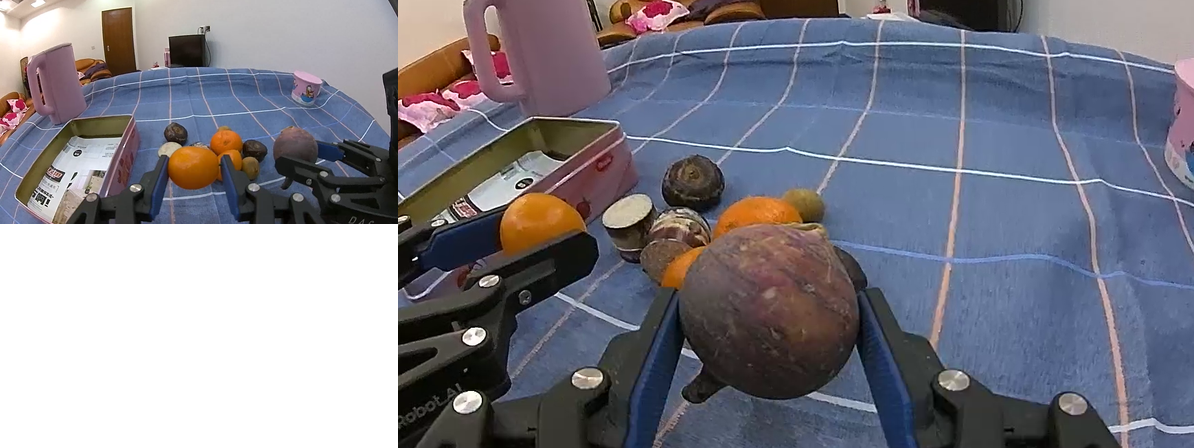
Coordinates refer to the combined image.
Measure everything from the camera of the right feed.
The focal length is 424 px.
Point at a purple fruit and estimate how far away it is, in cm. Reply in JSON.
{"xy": [771, 321], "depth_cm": 9.1}
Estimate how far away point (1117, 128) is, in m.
0.283
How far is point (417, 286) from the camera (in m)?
0.170
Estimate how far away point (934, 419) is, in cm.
6.6
